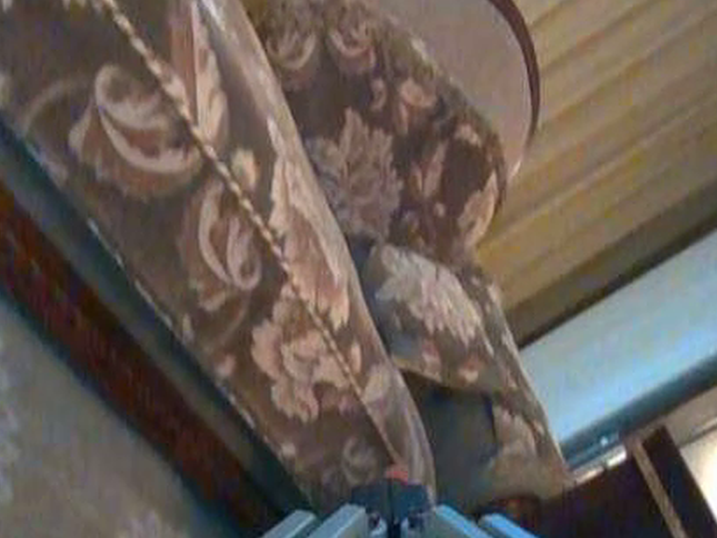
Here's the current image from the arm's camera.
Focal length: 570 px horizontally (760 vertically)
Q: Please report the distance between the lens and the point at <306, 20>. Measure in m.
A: 1.361
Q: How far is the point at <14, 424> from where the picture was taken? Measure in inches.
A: 33.4
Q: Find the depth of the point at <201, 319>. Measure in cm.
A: 80.3
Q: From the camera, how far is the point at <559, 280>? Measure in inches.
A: 130.1
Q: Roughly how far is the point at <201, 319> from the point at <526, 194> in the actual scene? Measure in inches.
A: 95.8
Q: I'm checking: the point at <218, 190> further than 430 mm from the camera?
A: Yes.
